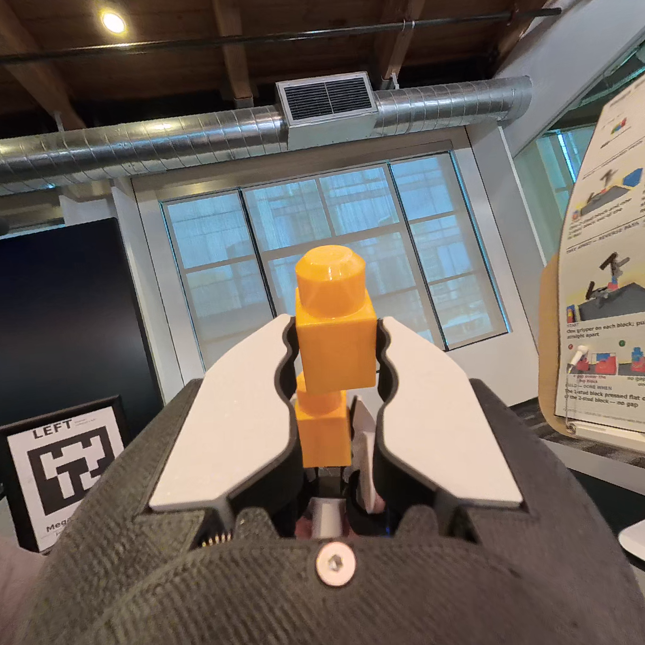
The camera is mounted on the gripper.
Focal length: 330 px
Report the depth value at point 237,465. 7 cm
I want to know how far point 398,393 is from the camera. 9 cm
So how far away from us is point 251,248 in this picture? 316 cm
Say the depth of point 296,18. 251 cm
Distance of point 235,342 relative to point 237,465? 304 cm
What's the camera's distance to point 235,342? 300 cm
